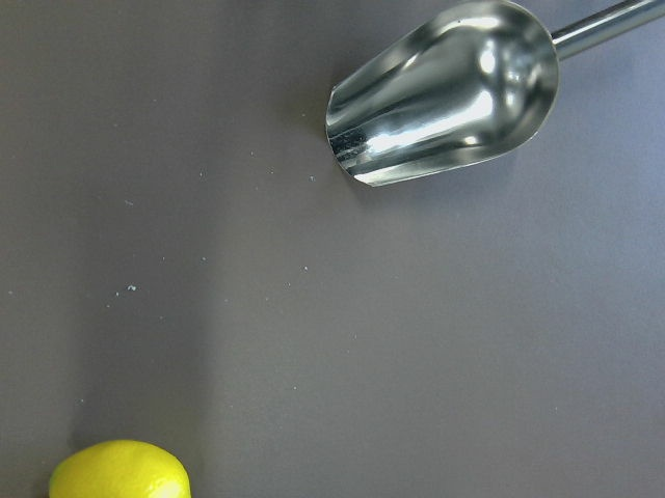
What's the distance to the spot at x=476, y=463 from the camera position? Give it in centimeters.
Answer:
approx. 37.0 cm
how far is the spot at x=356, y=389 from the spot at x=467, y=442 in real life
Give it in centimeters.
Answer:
approx. 9.7 cm
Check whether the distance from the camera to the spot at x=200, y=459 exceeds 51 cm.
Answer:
no
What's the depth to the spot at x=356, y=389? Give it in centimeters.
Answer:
approx. 35.4 cm
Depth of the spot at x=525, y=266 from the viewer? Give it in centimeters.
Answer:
approx. 35.8 cm
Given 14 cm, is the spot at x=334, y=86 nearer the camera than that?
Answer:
no
